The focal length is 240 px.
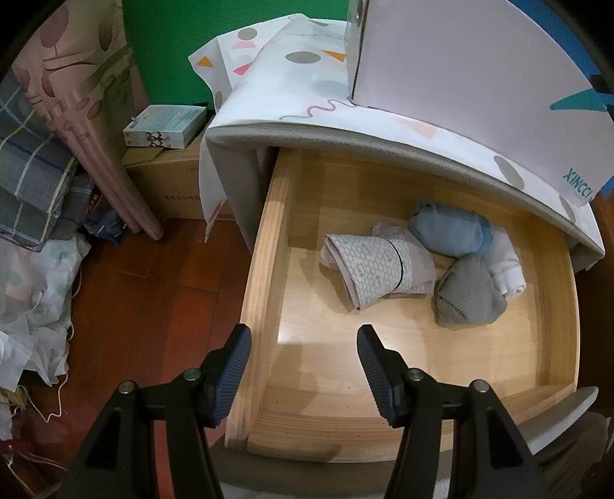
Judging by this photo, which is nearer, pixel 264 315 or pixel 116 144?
pixel 264 315

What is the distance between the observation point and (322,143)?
119 mm

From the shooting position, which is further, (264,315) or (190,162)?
(190,162)

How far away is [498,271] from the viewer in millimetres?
206

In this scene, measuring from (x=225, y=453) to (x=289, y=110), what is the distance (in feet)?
0.702

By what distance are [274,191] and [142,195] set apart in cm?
53.0

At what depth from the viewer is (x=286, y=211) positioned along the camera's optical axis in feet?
0.632

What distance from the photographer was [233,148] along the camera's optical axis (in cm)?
13.1

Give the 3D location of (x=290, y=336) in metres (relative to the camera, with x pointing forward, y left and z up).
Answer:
(0.213, 0.012, -0.068)

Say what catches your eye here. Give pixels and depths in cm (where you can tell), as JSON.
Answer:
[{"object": "curtain", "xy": [77, 115]}, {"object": "wooden drawer", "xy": [269, 246], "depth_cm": 16.3}]

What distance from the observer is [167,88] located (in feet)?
1.303

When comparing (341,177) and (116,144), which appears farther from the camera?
(116,144)

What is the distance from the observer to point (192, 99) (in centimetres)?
44.2

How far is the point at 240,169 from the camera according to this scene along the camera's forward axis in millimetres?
156

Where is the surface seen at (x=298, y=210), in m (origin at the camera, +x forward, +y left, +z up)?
(0.260, 0.006, 0.060)

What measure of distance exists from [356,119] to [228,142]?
0.254ft

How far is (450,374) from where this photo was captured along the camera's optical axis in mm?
201

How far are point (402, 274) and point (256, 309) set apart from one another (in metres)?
0.128
